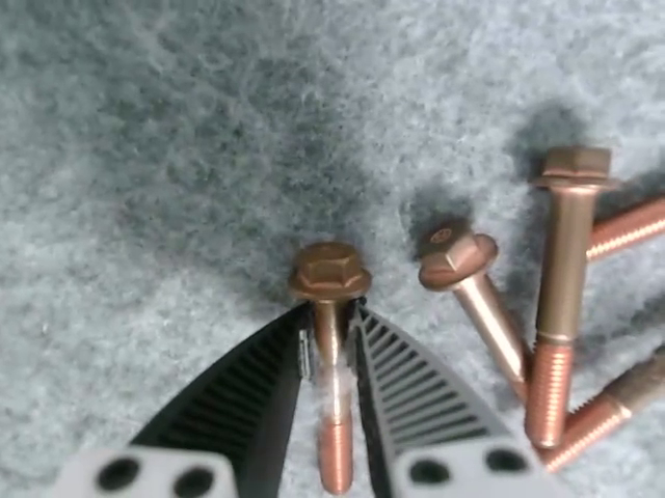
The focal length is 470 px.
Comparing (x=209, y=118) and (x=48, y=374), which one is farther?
(x=48, y=374)

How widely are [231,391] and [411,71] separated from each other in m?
0.08

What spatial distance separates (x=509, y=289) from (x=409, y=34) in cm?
6.5

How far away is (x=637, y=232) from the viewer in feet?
0.36

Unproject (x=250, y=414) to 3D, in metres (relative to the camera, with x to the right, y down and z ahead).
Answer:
(-0.016, 0.033, 0.093)

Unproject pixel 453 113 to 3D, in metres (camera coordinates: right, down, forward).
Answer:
(0.027, -0.030, 0.103)

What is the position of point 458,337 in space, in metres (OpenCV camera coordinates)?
(0.034, 0.024, 0.127)

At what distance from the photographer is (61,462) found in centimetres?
13.7

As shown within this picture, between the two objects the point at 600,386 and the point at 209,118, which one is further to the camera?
the point at 600,386

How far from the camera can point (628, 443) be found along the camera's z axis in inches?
5.22

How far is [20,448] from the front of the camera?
0.14 meters

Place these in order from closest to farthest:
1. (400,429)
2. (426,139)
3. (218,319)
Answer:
(400,429) → (426,139) → (218,319)

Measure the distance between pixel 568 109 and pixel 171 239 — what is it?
9.8cm

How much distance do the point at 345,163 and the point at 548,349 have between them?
0.225 ft

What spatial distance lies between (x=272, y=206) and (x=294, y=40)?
3.6cm

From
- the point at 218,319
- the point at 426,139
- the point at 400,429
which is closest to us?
the point at 400,429

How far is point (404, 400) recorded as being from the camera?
0.299 feet

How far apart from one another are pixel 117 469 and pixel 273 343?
0.04m

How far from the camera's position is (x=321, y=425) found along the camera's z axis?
0.412ft

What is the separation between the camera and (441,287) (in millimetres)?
111

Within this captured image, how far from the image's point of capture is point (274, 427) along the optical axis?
10.0 cm

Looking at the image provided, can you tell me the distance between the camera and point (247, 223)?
113 mm
